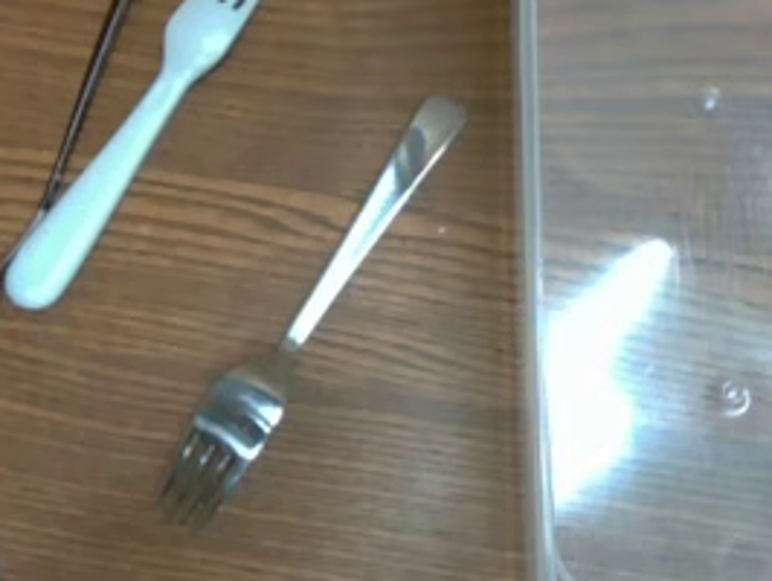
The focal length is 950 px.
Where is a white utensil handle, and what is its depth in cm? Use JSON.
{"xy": [59, 242], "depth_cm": 34.5}
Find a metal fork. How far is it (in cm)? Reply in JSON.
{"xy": [245, 402], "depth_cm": 34.0}
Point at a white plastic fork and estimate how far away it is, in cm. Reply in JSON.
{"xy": [207, 21], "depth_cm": 37.1}
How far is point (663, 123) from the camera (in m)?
0.384
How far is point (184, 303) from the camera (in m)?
0.349
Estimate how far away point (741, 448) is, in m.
0.353
